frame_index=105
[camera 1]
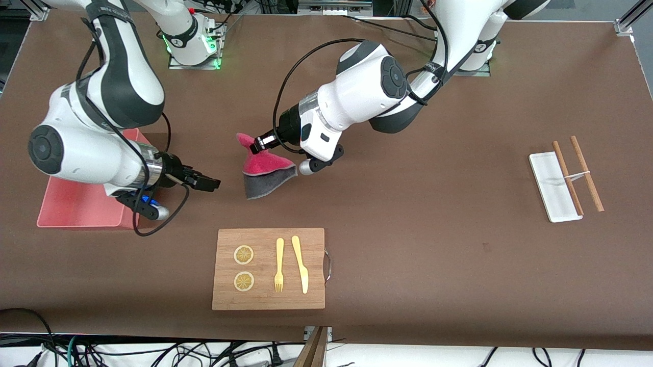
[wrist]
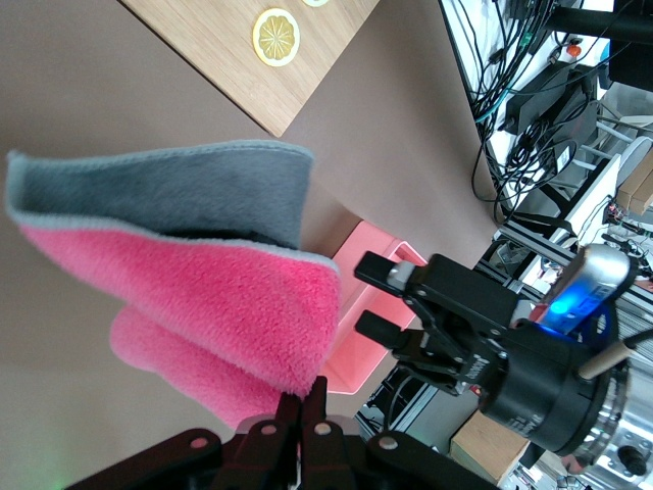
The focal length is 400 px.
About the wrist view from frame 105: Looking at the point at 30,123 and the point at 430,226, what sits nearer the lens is the point at 30,123.
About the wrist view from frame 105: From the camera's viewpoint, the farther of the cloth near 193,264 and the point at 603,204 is the point at 603,204.
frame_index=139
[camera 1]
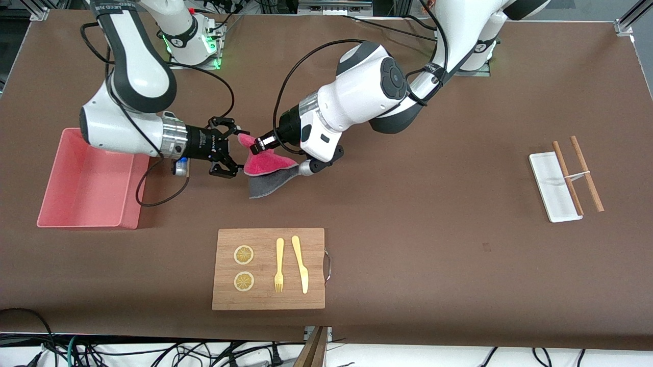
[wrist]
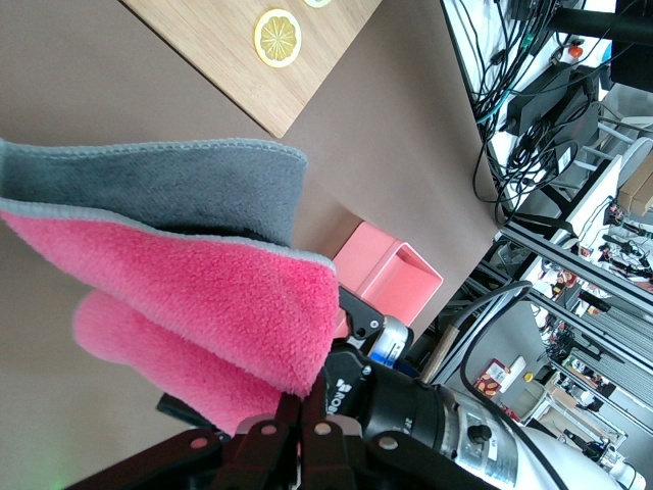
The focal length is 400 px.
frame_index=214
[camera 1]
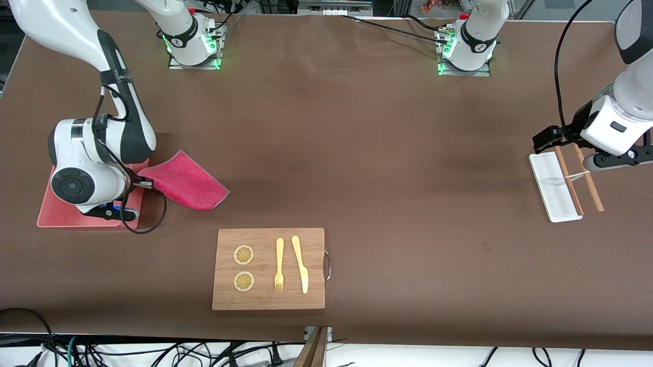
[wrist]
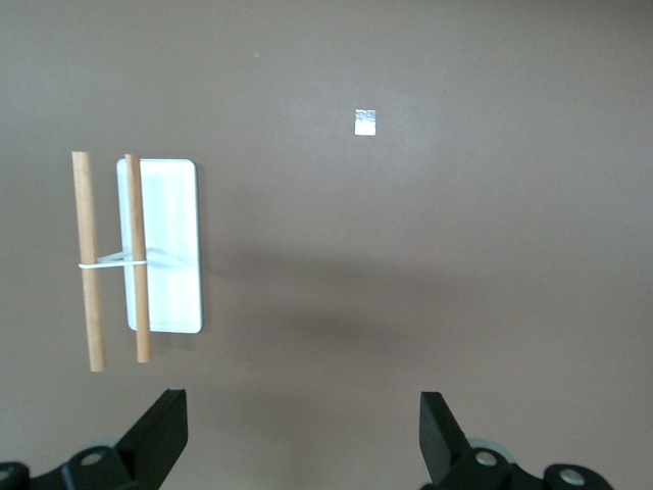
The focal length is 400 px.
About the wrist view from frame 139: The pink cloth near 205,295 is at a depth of 14.6 centimeters.
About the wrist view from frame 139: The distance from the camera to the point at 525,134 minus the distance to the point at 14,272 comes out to 55.9 centimeters.
